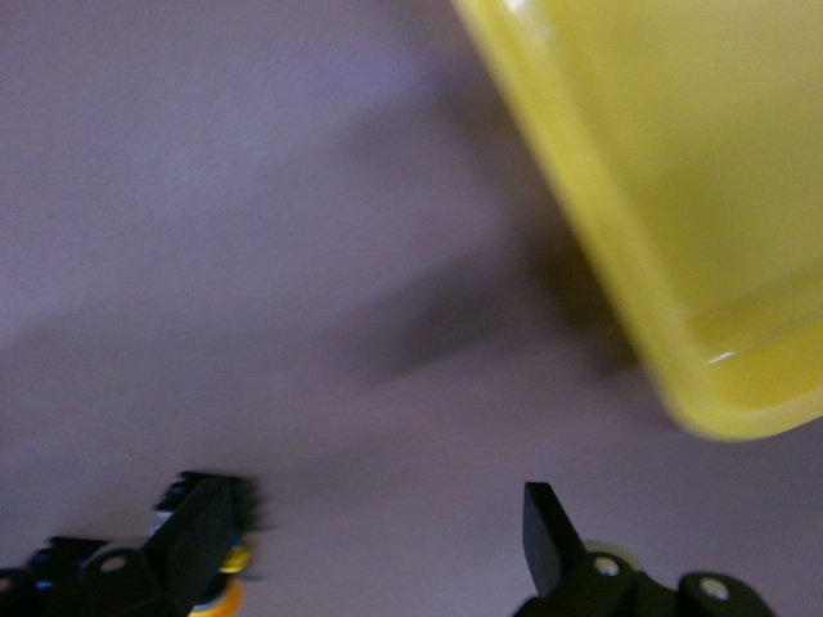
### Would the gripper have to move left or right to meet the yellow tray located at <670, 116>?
Right.

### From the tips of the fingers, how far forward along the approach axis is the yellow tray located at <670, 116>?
~3.9 cm.

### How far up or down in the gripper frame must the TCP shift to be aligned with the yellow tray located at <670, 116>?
13.0 cm up.

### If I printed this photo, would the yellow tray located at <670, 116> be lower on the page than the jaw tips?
No.

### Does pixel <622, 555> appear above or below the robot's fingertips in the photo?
Below.

